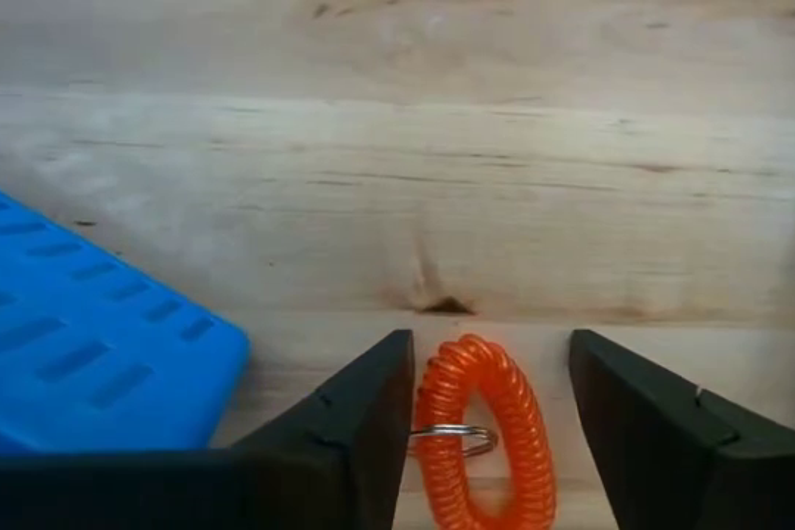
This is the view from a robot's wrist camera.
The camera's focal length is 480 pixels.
Sideways, where's the blue basket @ column 111, row 362 compared to the fingertips, in centimetres? Roughly is fine. Count right as positive.
Answer:
-6
How far is the blue basket @ column 111, row 362 from me, looking through this camera, in centimetres? Roughly is fine.
Answer:
7
